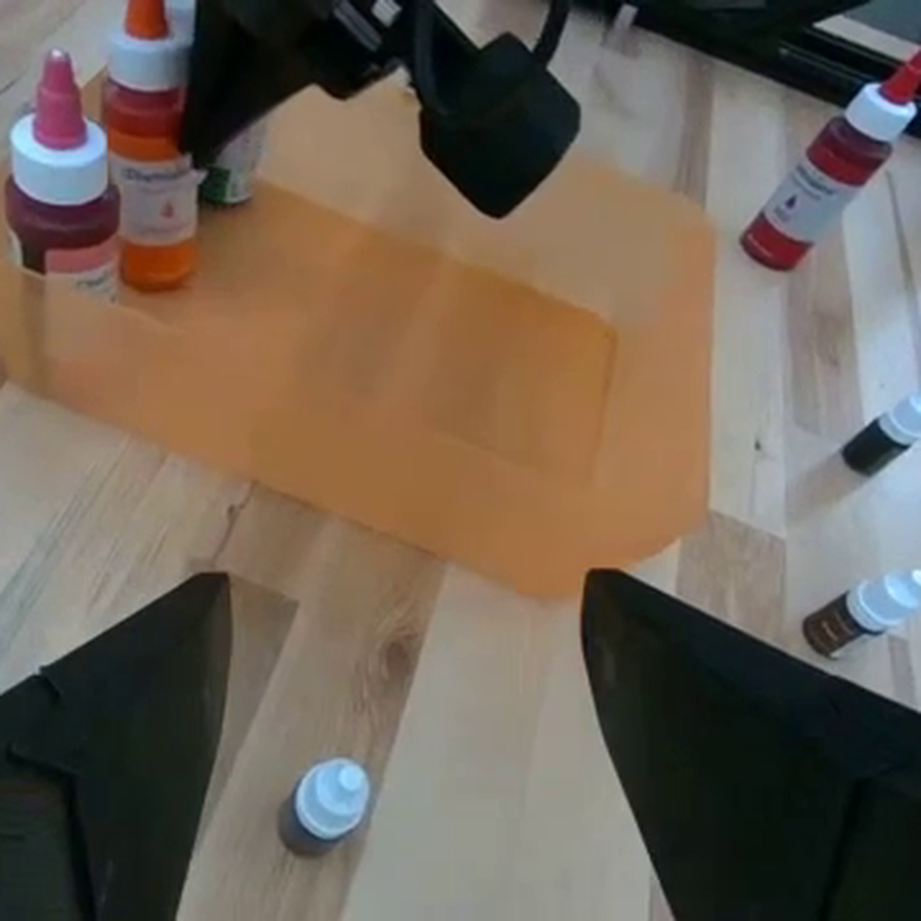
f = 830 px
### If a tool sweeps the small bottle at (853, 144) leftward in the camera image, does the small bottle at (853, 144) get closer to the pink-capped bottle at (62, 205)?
Yes.

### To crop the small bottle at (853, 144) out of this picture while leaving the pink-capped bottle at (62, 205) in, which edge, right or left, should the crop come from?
Right.

